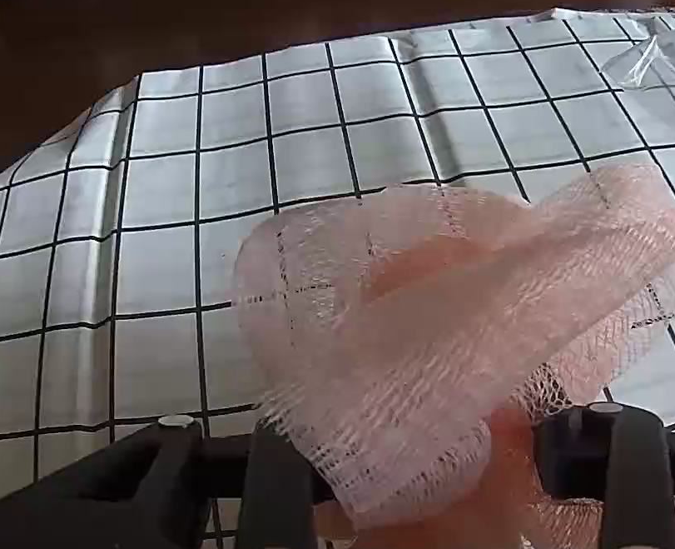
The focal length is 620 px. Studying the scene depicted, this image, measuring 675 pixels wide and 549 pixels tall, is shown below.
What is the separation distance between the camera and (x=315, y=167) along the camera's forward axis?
0.292 m

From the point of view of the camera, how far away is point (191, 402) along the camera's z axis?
0.753 feet

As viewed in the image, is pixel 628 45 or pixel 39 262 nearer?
pixel 39 262

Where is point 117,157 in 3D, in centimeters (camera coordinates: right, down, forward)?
(-11.6, -5.8, 30.8)

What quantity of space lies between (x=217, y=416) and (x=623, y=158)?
0.221 m

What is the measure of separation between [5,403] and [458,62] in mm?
287

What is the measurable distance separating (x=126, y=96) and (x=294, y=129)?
110mm

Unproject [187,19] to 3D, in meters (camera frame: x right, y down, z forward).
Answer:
(-0.335, -0.524, 1.219)

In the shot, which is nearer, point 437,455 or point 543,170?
point 437,455

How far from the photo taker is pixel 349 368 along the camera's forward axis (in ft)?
0.341

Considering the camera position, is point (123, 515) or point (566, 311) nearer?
point (123, 515)

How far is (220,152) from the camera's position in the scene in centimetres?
30.4

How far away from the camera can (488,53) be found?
334mm

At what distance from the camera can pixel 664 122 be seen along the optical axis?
0.292 metres

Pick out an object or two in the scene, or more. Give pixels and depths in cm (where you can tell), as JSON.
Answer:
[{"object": "pink mesh net", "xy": [455, 291]}, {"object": "checked cloth", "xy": [298, 142], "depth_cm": 30.2}]

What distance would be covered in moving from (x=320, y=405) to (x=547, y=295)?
0.145 feet

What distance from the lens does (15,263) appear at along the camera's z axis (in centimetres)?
27.4

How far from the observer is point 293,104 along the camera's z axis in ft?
1.045
